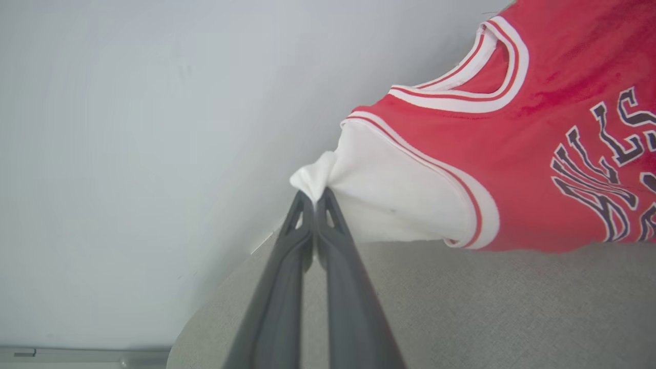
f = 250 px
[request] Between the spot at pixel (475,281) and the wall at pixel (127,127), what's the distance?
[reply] Roughly 22.0in
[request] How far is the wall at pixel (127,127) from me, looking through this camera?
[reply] Roughly 16.0in
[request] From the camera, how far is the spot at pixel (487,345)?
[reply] Roughly 9.9in
